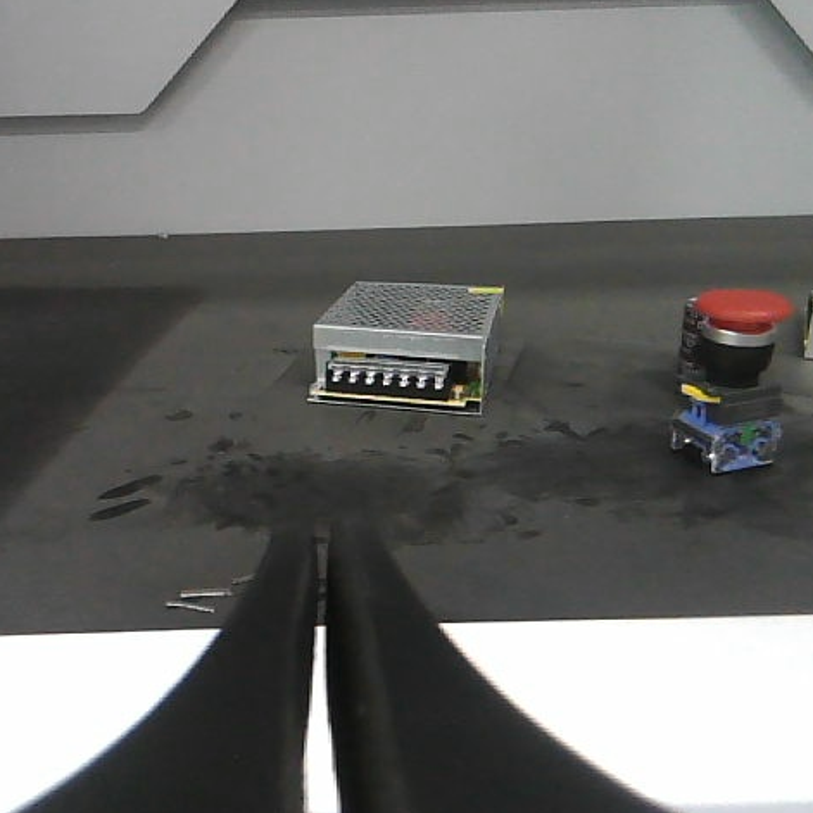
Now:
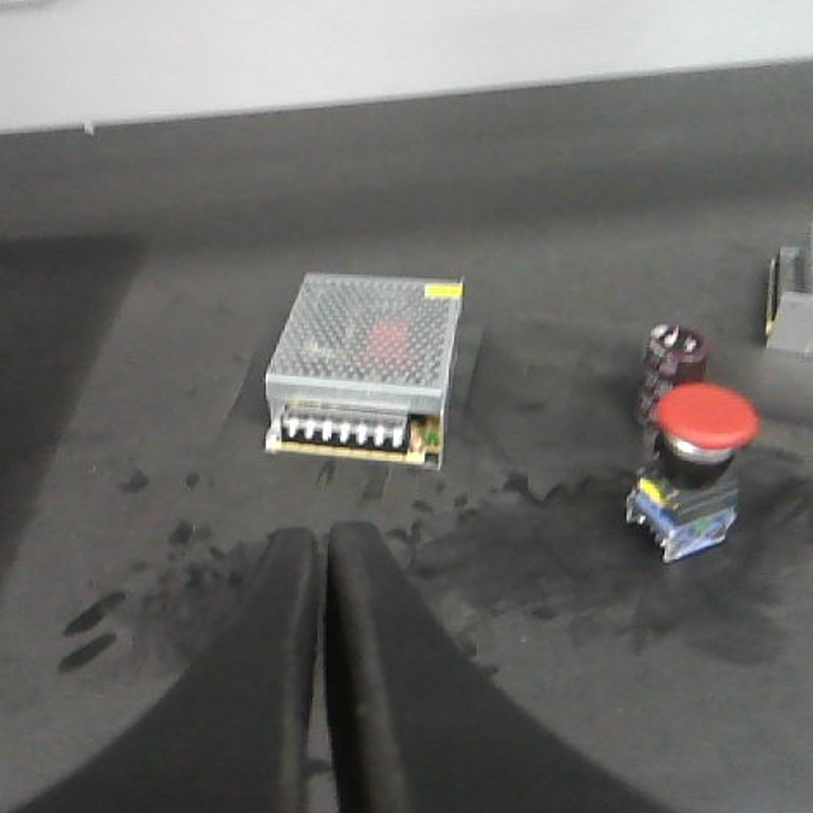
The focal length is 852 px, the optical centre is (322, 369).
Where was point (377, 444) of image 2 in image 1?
[418, 388]
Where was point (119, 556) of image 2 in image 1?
[159, 455]
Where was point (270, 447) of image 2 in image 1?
[313, 396]
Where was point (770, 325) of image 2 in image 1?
[807, 340]
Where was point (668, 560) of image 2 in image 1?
[716, 472]
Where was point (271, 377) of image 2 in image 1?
[319, 326]
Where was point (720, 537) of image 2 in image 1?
[768, 460]
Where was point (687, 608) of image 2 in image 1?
[738, 504]
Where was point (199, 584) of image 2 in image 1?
[236, 473]
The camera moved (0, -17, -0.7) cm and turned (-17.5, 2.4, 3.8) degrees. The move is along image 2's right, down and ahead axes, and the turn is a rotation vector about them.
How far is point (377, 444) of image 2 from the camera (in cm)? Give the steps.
Match in image 1: (418, 388)
Lens distortion: small
With the camera's turn undone = (418, 388) rotated by (17.5, -2.4, -3.8) degrees = (377, 116)
Disparity in y = 116 - 444 = -328 px
Pixels from centre = 116 - 369 = -253 px
Depth = (focal length × move down - pixels from centre × move ahead) / disparity = (852 × (-17) - (-253) × (-0.7)) / (-328) = (-14484 - 177.1) / (-328) = -14661.1 / (-328) = 44.7 cm
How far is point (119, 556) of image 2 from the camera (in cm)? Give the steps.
Match in image 1: (159, 455)
Lens distortion: small
With the camera's turn undone = (159, 455) rotated by (17.5, -2.4, -3.8) degrees = (116, 204)
Disparity in y = 204 - 556 = -352 px
Pixels from centre = 204 - 369 = -165 px
Depth = (focal length × move down - pixels from centre × move ahead) / disparity = (852 × (-17) - (-165) × (-0.7)) / (-352) = (-14484 - 115.5) / (-352) = -14599.5 / (-352) = 41.5 cm
